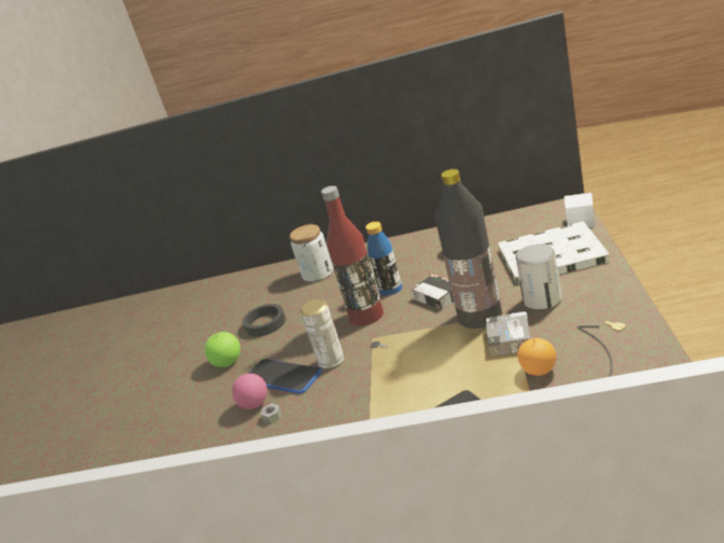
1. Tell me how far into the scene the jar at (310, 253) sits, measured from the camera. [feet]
About 5.6 feet from the camera.
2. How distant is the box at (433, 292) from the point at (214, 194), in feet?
Best guess: 2.2 feet.
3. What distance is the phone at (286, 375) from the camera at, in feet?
4.7 feet, roughly.
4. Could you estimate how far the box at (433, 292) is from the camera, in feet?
The box at (433, 292) sits about 5.0 feet away.
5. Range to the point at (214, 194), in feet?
It's about 6.1 feet away.
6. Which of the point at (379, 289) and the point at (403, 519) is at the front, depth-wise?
The point at (403, 519).
